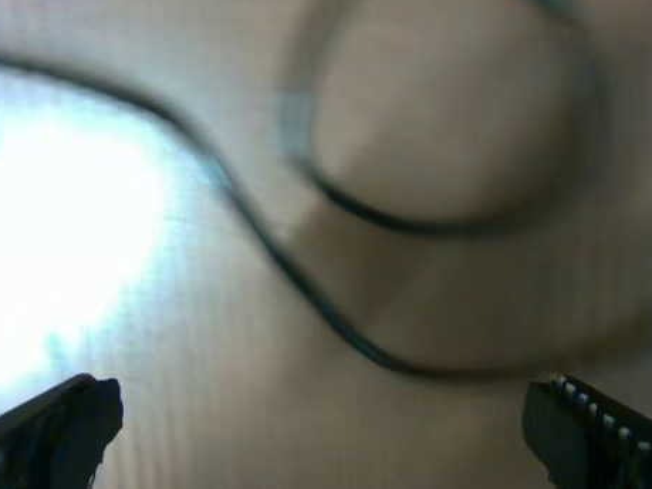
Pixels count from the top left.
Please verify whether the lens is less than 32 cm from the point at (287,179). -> Yes
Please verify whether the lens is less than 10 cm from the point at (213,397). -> No
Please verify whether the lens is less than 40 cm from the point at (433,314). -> Yes
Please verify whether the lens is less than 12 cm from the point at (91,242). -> No
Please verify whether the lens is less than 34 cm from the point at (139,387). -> Yes
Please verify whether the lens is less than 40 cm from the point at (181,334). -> Yes
